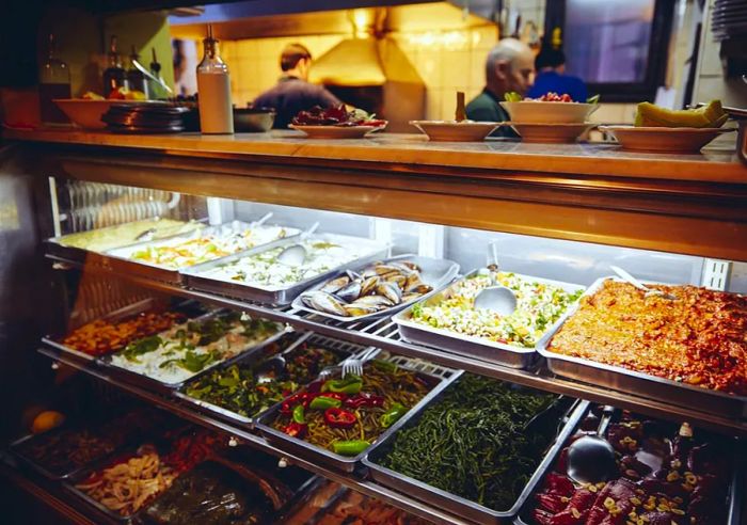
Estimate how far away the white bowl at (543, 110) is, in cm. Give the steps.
Endpoints: (504, 107), (596, 107)
Real span ≈ 31.2 cm
Apparent span = 596 - 504 = 92 px
Focal length ≈ 580 px
Depth = focal length * real span / apparent span = 580 * 31.2 / 92 = 196.7 cm
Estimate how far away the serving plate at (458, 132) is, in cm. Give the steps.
Endpoints: (413, 125), (506, 125)
Real span ≈ 32.6 cm
Apparent span = 506 - 413 = 93 px
Depth = focal length * real span / apparent span = 580 * 32.6 / 93 = 203.3 cm
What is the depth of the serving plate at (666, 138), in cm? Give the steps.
Endpoints: (598, 126), (734, 130)
Real span ≈ 37.3 cm
Apparent span = sqrt((734 - 598)^2 + (130 - 126)^2) = 136 px
Depth = focal length * real span / apparent span = 580 * 37.3 / 136 = 159.1 cm
